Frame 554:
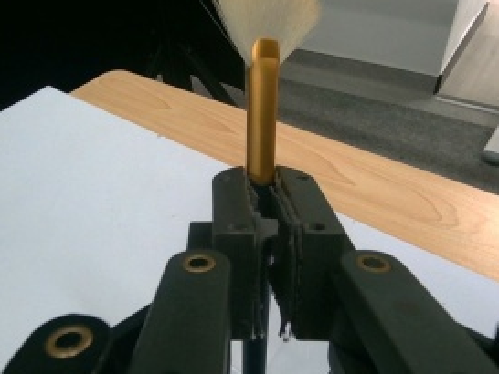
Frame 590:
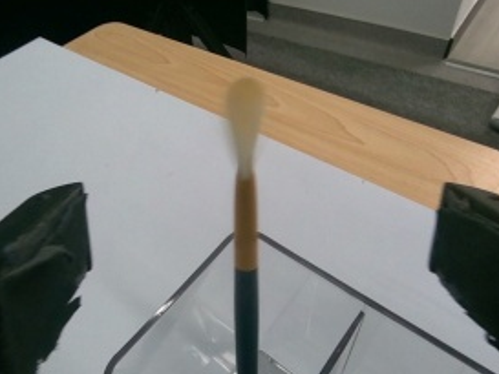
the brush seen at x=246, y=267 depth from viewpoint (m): 0.117
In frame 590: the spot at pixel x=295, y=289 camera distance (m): 0.134
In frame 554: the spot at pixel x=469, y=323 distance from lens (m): 0.231
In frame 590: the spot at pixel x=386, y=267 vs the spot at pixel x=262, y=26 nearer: spot at pixel x=386, y=267
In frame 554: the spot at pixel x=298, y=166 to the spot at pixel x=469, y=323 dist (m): 0.183
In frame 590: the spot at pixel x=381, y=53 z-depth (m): 1.560
